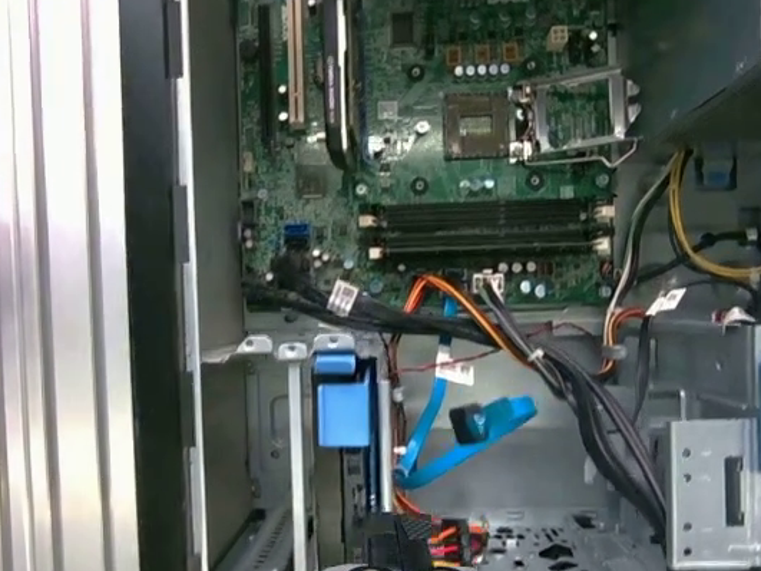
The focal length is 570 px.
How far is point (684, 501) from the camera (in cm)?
22.7
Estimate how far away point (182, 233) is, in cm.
23.3
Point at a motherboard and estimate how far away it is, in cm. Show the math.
Location: (430, 116)
Edge pixels: (241, 139), (621, 139)
Apparent size = 621 - 241 = 380 px
Physical size ≈ 24.2 cm
Distance = focal length × physical size / apparent size = 570 × 24.2 / 380 = 36.3 cm
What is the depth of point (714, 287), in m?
0.367
